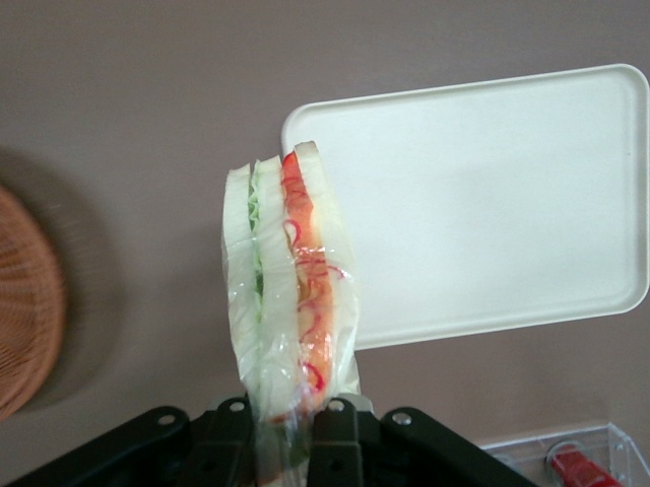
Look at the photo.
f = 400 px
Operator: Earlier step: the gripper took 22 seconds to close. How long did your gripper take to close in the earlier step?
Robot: 22 seconds
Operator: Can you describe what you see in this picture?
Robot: A wrapped sandwich with green and red fillings is at the black gripper, with a white rectangular tray to its right, part of a woven basket at the left, and a clear container holding something red at the bottom right, all over a plain greyish-brown surface.
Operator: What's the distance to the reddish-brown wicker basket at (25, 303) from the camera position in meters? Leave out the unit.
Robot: 0.411
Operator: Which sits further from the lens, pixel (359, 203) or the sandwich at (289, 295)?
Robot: pixel (359, 203)
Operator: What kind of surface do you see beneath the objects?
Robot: They are on a plain, greyish-brown flat surface.
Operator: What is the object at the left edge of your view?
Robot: It is a round, reddish-brown woven basket, only partly in view.
